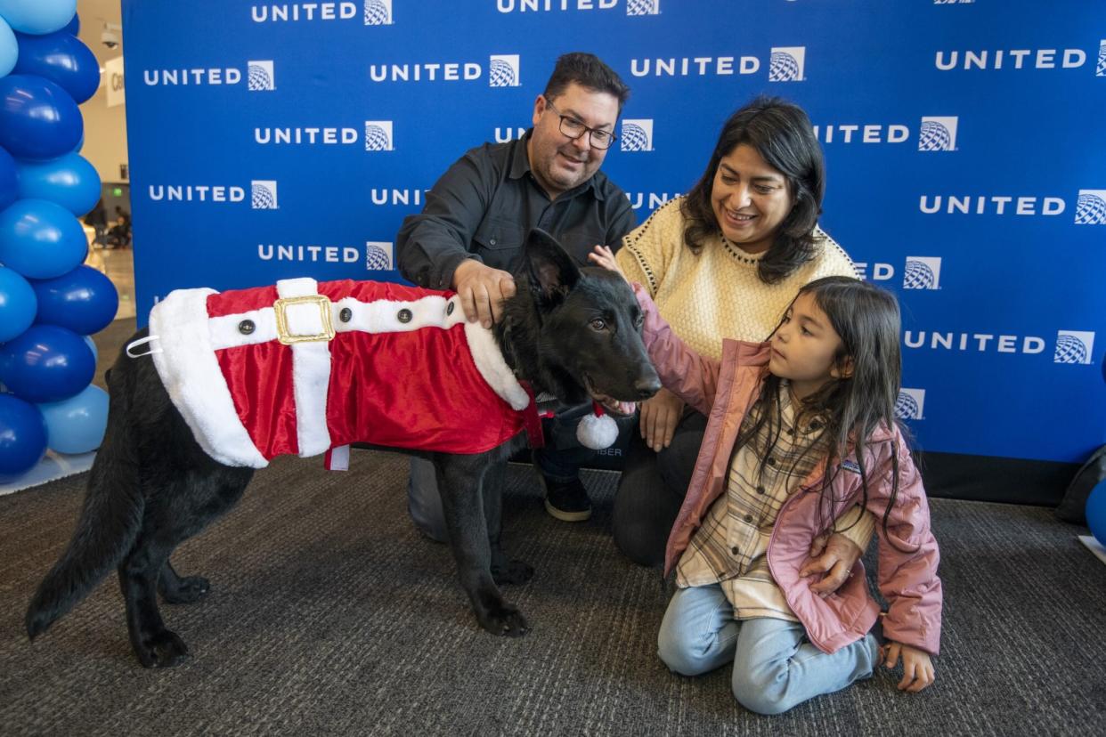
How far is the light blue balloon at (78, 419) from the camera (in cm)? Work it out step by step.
Opposite edges: (88, 386), (88, 453)
Physical size ≈ 27.7 cm
Size in the image = 453 - 386 = 67 px
Focal length ≈ 630 px
Depth = focal length · physical size / size in the image = 630 · 27.7 / 67 = 260.5 cm
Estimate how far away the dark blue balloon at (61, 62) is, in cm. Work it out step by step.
Opposite edges: (17, 39), (99, 78)
Physical size ≈ 35.2 cm
Size in the image = √((99 - 17)² + (78 - 39)²) = 91 px
Depth = focal length · physical size / size in the image = 630 · 35.2 / 91 = 243.7 cm
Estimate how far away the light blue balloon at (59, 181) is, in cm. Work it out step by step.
Opposite edges: (17, 184), (101, 185)
Physical size ≈ 33.2 cm
Size in the image = √((101 - 17)² + (185 - 184)²) = 84 px
Depth = focal length · physical size / size in the image = 630 · 33.2 / 84 = 249.0 cm
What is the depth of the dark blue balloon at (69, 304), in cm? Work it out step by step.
Opposite edges: (37, 299), (119, 299)
Physical size ≈ 33.5 cm
Size in the image = 119 - 37 = 82 px
Depth = focal length · physical size / size in the image = 630 · 33.5 / 82 = 257.4 cm
